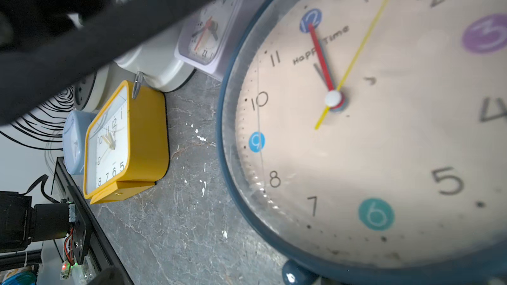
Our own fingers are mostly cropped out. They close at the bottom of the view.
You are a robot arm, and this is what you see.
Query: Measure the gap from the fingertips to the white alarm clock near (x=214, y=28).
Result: Around 0.149 m.
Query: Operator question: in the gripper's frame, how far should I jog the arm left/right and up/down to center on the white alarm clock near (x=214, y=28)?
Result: Left by 0.007 m and up by 0.096 m.
